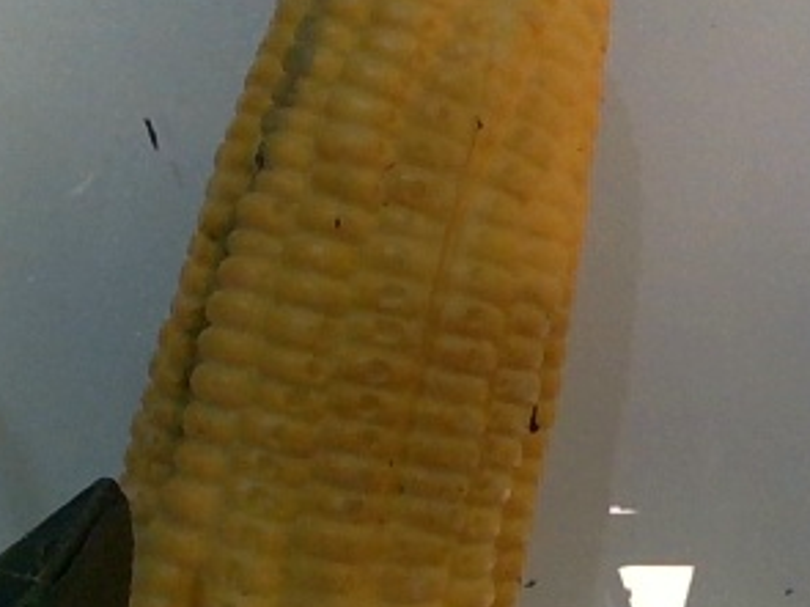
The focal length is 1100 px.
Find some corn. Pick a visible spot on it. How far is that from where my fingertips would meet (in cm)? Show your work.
Where the fingertips would meet: at (575, 528), depth ≈ 10.0 cm
Corn: at (366, 407), depth ≈ 11.8 cm
Ahead = object depth − fingertip depth = 11.8 − 10.0 = 1.8 cm
Right of the fingertips ≈ -2.1 cm
Down from the fingertips ≈ -0.9 cm
Distance = √(ahead² + right² + down²) = √(1.8² + (-2.1)² + (-0.9)²) = 2.9 cm
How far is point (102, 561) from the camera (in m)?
0.094
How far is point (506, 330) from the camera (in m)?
0.122
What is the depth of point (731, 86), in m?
0.170
